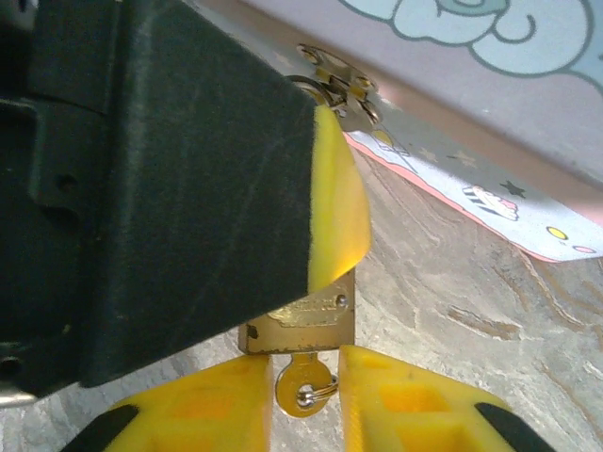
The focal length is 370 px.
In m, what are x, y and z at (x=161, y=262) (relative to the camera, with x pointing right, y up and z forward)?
(-0.020, -0.005, 0.052)

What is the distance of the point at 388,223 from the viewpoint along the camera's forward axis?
0.472ft

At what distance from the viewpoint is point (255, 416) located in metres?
0.06

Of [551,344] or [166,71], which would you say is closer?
[166,71]

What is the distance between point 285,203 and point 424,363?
0.10 meters

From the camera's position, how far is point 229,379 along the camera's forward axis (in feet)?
0.24

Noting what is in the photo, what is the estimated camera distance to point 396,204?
0.14 m

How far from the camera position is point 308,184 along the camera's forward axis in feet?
0.21

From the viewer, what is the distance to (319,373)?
0.297 ft

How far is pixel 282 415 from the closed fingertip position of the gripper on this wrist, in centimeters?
6.2

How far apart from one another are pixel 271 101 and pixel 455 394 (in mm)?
61

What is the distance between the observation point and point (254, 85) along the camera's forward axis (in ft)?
0.19

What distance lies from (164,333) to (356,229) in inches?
1.72

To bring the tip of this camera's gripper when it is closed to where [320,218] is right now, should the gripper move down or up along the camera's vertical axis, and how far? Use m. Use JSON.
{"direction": "up", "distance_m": 0.037}

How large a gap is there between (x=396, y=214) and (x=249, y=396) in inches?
3.79

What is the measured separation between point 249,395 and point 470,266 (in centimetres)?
9.9

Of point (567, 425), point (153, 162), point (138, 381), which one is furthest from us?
point (138, 381)

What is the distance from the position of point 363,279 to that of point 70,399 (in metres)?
0.14

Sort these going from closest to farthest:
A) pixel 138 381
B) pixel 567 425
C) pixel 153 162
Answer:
pixel 153 162 < pixel 567 425 < pixel 138 381

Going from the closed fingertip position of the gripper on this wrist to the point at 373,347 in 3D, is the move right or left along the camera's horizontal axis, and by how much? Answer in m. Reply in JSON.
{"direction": "right", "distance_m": 0.025}

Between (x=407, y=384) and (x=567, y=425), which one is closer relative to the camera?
(x=407, y=384)

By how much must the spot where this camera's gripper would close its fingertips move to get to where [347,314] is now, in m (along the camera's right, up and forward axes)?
(0.010, 0.013, 0.000)

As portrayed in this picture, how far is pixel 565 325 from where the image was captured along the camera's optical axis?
125 millimetres

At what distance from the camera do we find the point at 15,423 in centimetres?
17.0

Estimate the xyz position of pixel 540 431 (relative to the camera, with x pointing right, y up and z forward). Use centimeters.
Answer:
(8.0, -6.9, 12.3)

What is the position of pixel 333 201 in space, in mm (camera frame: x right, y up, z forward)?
(6, 5, 69)
